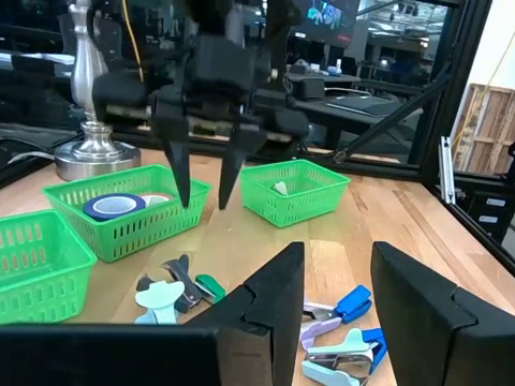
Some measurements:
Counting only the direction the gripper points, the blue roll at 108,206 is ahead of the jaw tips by 27 centimetres.
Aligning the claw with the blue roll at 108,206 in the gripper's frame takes 24 centimetres left and 9 centimetres down.
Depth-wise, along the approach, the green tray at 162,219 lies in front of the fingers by 28 centimetres.
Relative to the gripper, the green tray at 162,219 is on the left.
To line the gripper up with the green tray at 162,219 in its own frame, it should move 18 centimetres left and 11 centimetres down.
